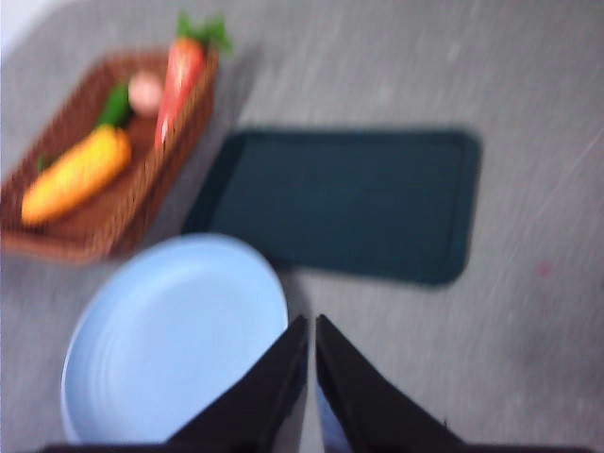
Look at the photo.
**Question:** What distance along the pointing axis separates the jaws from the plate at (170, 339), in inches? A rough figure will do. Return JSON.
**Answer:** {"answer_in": 8}

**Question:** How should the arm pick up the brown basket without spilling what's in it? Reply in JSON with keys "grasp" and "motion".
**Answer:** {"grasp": "pinch the rim firmly, clear of the contents", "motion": "lift slowly and keep it level"}

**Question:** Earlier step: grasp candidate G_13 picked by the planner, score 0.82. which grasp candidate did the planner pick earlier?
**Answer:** Candidate G_13

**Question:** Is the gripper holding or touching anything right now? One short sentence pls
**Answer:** I can't see it clearly holding anything, but the dark fingertips are right by the rim of the pale round plate.

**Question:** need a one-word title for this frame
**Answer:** Tabletop

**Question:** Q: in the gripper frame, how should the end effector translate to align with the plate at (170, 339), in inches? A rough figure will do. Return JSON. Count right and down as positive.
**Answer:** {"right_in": -5, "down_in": 6}

